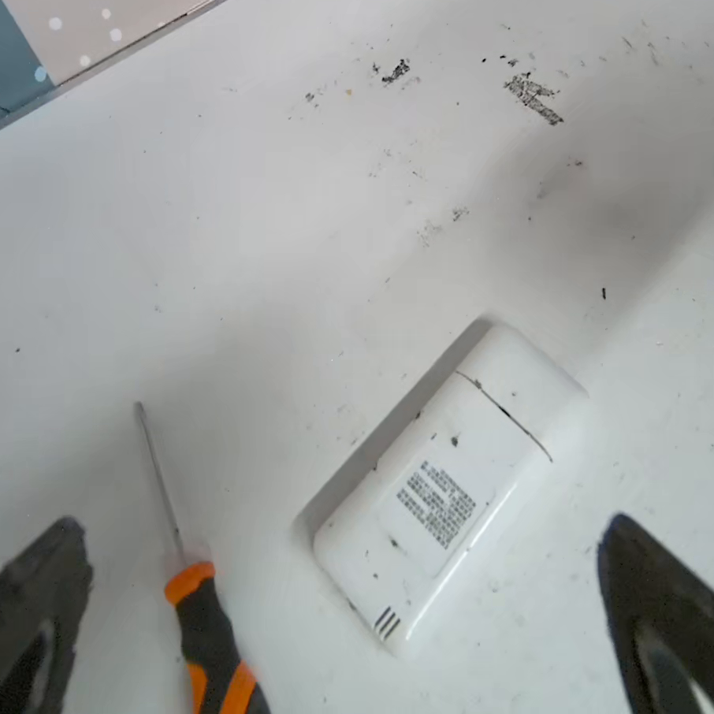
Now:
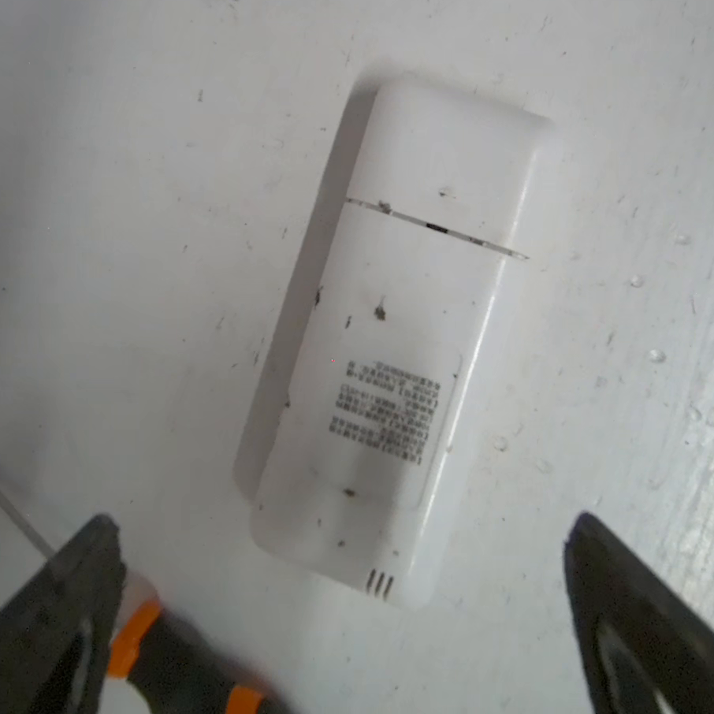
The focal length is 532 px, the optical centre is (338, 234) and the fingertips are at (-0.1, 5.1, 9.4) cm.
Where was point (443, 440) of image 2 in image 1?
[466, 541]
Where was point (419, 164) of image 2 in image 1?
[505, 372]
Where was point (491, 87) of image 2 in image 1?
[555, 358]
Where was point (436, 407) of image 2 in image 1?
[469, 518]
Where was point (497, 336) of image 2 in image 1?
[518, 499]
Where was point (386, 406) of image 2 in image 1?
[437, 500]
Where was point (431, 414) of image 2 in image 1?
[464, 520]
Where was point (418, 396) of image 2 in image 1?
[460, 504]
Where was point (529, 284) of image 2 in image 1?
[546, 483]
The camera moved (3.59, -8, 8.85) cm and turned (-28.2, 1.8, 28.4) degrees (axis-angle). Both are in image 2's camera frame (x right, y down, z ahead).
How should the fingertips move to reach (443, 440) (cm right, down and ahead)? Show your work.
Match in image 1: (466, 541)
Lens distortion: small
Without the rotation = (466, 541) rotated by (28.2, -1.8, -28.4) degrees = (491, 180)
Shift in y = 180 − 440 = -260 px
Pixels from centre = 180 − 234 = -54 px
Depth = (focal length × move down − pixels from centre × move ahead) ÷ shift = (532 × (-8) − (-54) × 8.85) ÷ (-260) = (-4256 − (-477.9)) ÷ (-260) = -3778.1 ÷ (-260) = 14.5 cm
Right of the camera ≈ 2.9 cm
Down from the camera ≈ 5.2 cm
From the fingertips = (right, down, depth) − fingertips = (2.9, 5.2, 14.5) − (-0.1, 5.1, 9.4) = (3.0, 0.1, 5.1) cm
Would closing now pinch that exact spot? no
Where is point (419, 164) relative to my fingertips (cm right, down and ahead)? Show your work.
Match in image 1: (505, 372)
Lens distortion: small, but non-square pixels can throw off triangulation
Estimated depth ≈ 14.4 cm
Right of the camera = (x − centre x) × depth ÷ focal length = (419 − 338) × 14.4 ÷ 532 = 2.2 cm
Down from the camera = (y − centre y) × depth ÷ focal length = (164 − 234) × 14.4 ÷ 532 = -1.9 cm
From the fingertips = (right, down, depth) − fingertips = (2.2, -1.9, 14.4) − (-0.1, 5.1, 9.4) = (2.3, -7.0, 5.0) cm
Would closing now pinch that exact spot? no
